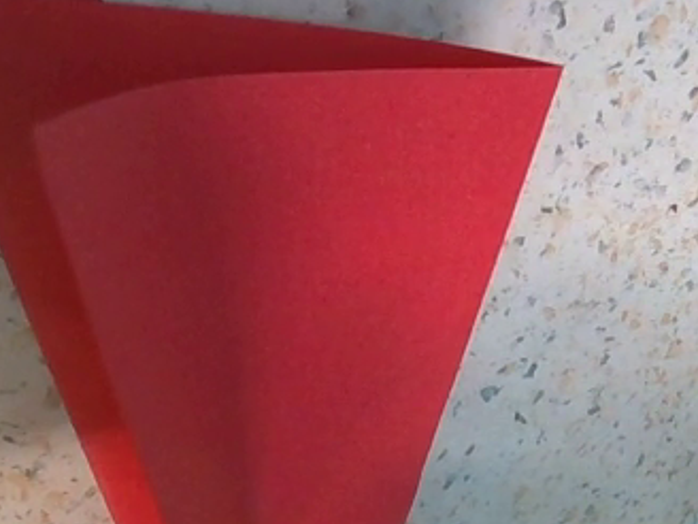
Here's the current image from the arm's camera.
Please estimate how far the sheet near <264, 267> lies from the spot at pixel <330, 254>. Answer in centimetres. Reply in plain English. Straight-line distance, the sheet near <264, 267> to the spot at pixel <330, 254>: 1.0cm.
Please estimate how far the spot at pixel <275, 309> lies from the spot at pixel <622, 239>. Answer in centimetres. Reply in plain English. Straight-line distance, the spot at pixel <275, 309> to the spot at pixel <622, 239>: 7.4cm.
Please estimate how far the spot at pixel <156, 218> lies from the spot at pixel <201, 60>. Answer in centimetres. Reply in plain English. Straight-line distance, the spot at pixel <156, 218> to the spot at pixel <201, 60>: 2.0cm.
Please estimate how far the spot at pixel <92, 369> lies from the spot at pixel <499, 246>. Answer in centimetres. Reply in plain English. Straight-line distance, the spot at pixel <92, 369> to the spot at pixel <499, 246>: 6.8cm.
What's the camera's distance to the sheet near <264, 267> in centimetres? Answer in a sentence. From the lens, the sheet near <264, 267> is about 11.3cm away.
